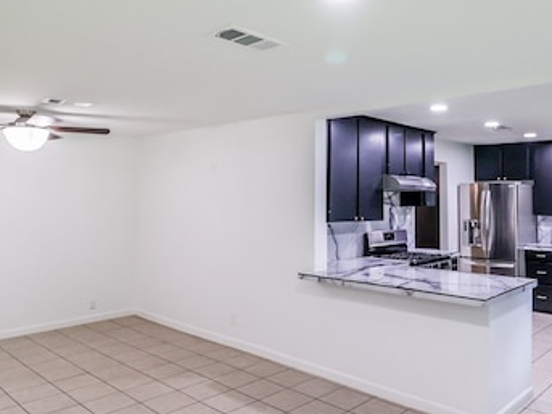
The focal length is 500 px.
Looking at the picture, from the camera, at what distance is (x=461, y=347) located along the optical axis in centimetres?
357

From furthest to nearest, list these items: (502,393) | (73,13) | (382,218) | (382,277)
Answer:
(382,218) → (382,277) → (502,393) → (73,13)

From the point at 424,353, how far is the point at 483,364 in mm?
490

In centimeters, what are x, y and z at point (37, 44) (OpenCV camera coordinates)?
(-125, -87, 275)

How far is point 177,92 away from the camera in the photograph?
389cm

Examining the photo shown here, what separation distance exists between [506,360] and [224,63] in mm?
2923

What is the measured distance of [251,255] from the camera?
531cm

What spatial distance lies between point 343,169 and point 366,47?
7.15 ft

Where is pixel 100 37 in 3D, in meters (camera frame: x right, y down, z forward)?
(-0.89, -0.87, 2.62)

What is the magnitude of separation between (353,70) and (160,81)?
1.36 meters

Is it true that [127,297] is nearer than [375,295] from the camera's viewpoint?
No

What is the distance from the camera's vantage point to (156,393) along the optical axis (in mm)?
4356

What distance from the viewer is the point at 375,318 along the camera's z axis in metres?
4.16

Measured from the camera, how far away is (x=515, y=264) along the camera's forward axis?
670 cm

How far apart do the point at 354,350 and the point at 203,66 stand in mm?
2685

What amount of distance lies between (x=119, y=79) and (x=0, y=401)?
282 cm

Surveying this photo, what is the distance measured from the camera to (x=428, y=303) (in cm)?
378

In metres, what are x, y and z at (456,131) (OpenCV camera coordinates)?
(2.23, -0.93, 5.92)

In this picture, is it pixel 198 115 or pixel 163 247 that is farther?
pixel 163 247

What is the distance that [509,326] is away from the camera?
367cm

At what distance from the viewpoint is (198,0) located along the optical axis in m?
2.08

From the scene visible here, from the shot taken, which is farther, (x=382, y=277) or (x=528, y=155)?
(x=528, y=155)

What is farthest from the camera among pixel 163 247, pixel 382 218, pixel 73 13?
pixel 163 247
